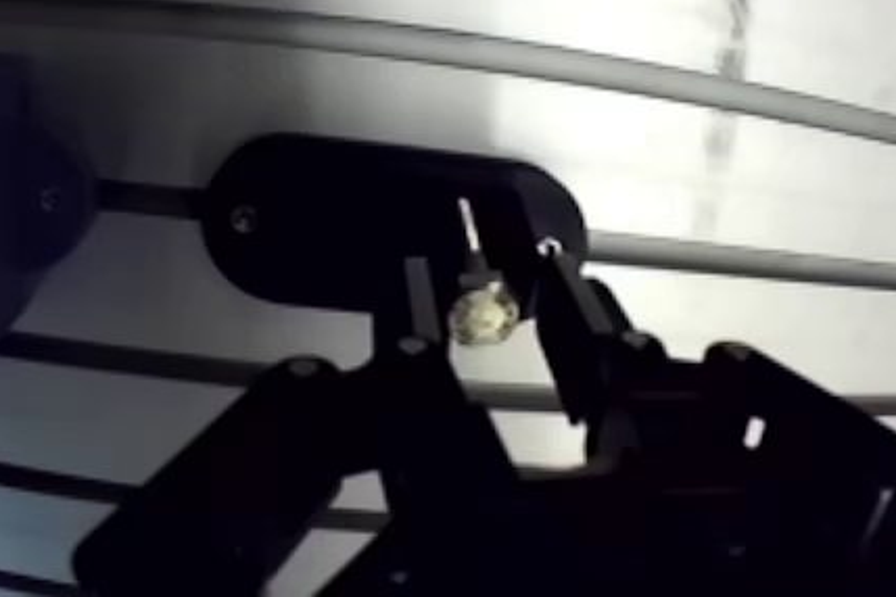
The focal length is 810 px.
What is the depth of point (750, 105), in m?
0.219
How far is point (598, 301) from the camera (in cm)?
15.5
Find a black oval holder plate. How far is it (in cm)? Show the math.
Location: (326, 207)
Endpoints: (204, 210), (586, 252)
Apparent span = √((586 - 204)² + (252 - 210)²) = 384 px
Real span ≈ 10.4 cm
Distance = focal length · real span / apparent span = 810 · 10.4 / 384 = 21.9 cm
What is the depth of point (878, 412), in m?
0.248
